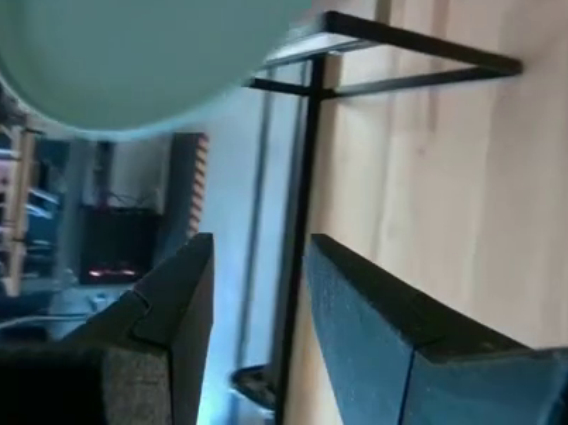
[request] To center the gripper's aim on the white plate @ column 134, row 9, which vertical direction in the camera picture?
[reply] up
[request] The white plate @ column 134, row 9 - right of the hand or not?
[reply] No
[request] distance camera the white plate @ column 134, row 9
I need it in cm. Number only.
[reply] 22.2
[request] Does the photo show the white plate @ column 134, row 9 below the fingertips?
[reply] No
